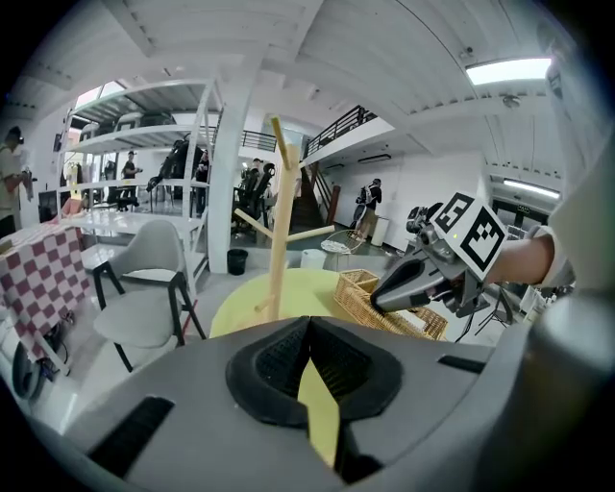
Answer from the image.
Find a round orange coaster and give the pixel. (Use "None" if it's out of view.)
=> None
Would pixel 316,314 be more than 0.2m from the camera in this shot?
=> yes
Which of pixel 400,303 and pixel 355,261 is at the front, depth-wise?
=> pixel 400,303
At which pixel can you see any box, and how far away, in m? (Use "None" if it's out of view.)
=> 363,292, 0.34m
